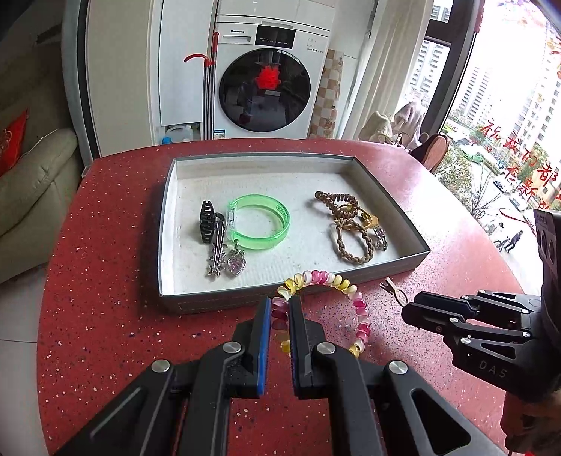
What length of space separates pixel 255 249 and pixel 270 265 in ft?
0.076

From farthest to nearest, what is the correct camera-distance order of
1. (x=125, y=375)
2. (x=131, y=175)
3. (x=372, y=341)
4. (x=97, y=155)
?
(x=97, y=155) → (x=131, y=175) → (x=372, y=341) → (x=125, y=375)

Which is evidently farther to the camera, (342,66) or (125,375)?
(342,66)

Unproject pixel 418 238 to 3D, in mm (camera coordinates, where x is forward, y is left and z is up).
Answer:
(256, -175, -10)

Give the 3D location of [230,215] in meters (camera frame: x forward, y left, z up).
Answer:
(0.247, 0.054, 0.014)

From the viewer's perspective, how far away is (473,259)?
30.0 cm

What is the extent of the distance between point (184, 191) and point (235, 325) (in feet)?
0.642

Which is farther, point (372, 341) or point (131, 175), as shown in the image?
point (131, 175)

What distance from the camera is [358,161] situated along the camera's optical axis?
0.365 meters

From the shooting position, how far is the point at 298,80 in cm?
108.2

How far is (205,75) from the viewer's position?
30.50 inches

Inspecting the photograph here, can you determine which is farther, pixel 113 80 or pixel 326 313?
pixel 113 80

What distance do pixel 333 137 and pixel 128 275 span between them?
1545 mm

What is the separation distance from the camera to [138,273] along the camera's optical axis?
0.201m

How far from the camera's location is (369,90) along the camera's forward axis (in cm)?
106.6

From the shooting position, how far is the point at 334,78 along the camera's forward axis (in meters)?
1.173

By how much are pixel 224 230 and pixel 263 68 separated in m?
1.104

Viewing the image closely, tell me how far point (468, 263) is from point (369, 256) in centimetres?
21.5

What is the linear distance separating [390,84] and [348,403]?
133.1cm

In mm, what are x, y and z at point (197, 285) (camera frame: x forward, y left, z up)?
(202, 78, -53)

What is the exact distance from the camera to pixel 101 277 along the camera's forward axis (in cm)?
18.8

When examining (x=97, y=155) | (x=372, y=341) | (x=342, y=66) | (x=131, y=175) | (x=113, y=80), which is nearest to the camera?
(x=372, y=341)

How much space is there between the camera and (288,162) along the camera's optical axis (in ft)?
1.138
